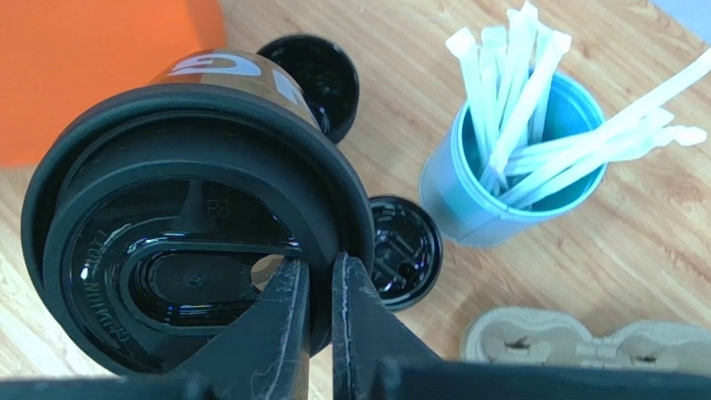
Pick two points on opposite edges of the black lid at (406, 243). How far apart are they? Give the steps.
Physical size: about 8.2 cm
Opposite edges: (406, 200), (407, 307)
Size in pixels = sqrt((407 - 406)^2 + (307 - 200)^2) = 107 px
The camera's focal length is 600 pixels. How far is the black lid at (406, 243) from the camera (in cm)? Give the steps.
Distance from the camera = focal length * physical size / size in pixels = 600 * 8.2 / 107 = 46.0 cm
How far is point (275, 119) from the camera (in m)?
0.137
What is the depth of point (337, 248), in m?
0.145
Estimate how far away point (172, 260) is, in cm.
14.5
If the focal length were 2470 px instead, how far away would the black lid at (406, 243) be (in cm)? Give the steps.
Distance from the camera = focal length * physical size / size in pixels = 2470 * 8.2 / 107 = 189.3 cm
